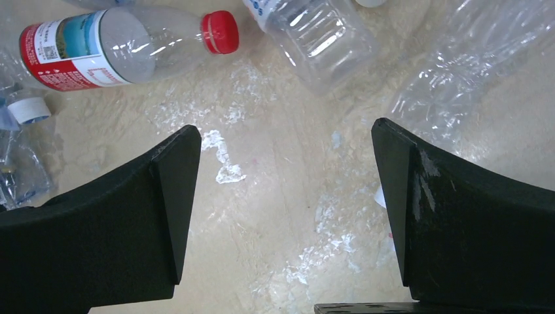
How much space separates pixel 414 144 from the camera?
9.7 centimetres

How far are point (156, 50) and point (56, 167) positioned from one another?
0.204m

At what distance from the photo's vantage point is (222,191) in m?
0.288

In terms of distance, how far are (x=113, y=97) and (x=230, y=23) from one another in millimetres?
173

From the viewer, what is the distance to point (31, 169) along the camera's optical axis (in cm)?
34.3

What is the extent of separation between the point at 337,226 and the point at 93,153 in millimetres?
286

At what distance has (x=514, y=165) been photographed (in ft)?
0.767

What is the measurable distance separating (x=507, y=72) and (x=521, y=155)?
7.1 cm

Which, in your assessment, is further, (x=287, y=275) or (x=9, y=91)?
(x=9, y=91)

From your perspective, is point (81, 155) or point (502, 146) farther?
point (81, 155)

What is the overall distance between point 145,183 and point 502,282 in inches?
3.82

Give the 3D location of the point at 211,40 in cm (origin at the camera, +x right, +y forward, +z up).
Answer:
(-6.4, 25.3, 10.8)

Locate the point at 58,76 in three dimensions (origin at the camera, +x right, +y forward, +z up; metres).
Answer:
(-0.227, 0.283, 0.085)

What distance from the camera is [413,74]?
255 mm

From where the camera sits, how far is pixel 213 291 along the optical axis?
28.2 cm

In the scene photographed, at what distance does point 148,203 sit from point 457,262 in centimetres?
9.2

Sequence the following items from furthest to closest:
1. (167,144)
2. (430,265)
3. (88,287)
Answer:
(167,144)
(430,265)
(88,287)

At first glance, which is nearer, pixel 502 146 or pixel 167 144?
pixel 167 144

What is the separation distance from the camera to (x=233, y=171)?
0.288 meters

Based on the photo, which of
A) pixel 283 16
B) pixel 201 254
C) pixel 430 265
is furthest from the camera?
pixel 201 254

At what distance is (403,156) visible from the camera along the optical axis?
10.4 centimetres

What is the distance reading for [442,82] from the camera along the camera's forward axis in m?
0.244

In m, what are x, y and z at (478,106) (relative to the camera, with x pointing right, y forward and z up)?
(0.167, 0.240, 0.046)
